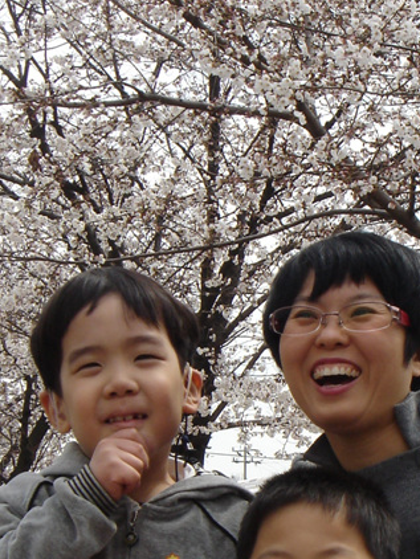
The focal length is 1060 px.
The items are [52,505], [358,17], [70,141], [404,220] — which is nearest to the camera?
[52,505]

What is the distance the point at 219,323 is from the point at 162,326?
23.5ft

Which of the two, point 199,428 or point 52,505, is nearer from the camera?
point 52,505

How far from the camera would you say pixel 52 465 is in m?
2.07

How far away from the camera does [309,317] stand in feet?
6.67

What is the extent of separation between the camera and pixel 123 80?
7853mm

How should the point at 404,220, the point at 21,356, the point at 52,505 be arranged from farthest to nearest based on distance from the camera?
the point at 21,356, the point at 404,220, the point at 52,505

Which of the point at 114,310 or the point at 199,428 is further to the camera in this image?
the point at 199,428

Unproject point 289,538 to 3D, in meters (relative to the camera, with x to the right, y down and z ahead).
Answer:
(0.12, 0.40, 1.60)

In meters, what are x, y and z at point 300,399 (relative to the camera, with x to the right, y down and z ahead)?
(0.18, 0.24, 2.07)

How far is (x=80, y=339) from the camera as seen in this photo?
2048 mm

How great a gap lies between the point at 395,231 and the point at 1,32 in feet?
12.1

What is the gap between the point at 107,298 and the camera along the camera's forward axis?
207 cm

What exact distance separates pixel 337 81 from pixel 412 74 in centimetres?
46

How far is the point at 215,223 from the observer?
828cm

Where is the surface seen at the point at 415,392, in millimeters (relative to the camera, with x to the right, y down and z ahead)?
(410, 225, 2083)

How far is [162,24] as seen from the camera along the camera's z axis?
717 centimetres

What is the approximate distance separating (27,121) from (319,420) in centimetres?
583

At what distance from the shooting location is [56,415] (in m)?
2.15

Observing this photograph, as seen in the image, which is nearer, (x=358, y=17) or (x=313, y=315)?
(x=313, y=315)

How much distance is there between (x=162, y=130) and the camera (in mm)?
8697

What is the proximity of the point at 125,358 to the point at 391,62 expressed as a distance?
4.22 meters

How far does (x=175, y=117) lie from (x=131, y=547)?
6949 millimetres
